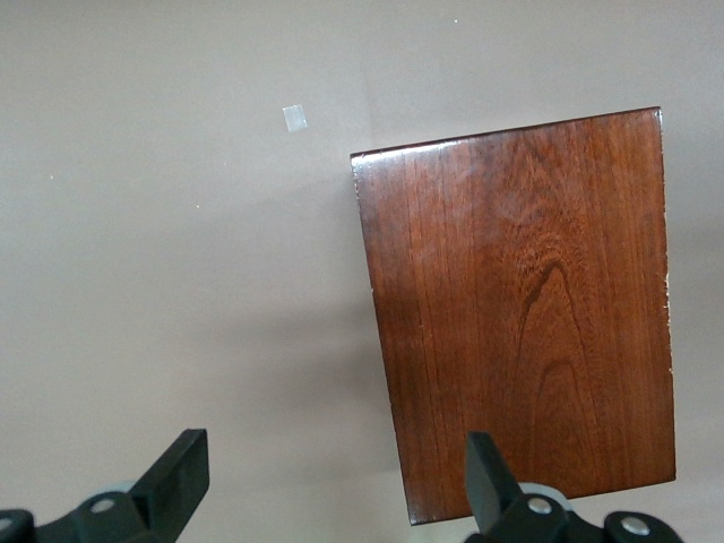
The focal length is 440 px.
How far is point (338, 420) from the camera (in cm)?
60.8
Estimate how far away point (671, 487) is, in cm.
65.1
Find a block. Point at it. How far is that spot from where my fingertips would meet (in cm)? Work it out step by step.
Where the fingertips would meet: at (337, 442), depth ≈ 16.4 cm
Block: at (516, 242), depth ≈ 36.5 cm
Forward = object depth - fingertip depth = 36.5 - 16.4 = 20.1 cm
Right of the fingertips ≈ 13.6 cm
Down from the fingertips ≈ -9.0 cm
Total distance = √(forward² + right² + down²) = √(20.1² + 13.6² + (-9.0)²) = 25.9 cm
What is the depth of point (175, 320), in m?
0.576
